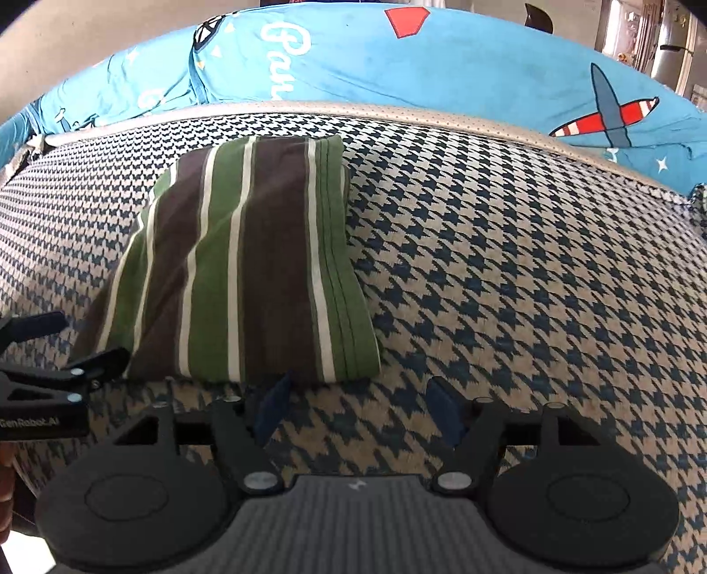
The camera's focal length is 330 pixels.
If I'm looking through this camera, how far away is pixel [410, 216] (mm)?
I'd estimate 253 mm.
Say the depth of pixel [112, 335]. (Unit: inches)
That's 7 in.
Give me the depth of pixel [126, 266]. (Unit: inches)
Somewhere near 7 in.
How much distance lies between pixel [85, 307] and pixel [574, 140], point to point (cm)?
Roughly 59 cm.
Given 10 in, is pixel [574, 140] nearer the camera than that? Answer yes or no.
no
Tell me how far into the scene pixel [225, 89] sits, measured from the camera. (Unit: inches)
The depth is 16 in.
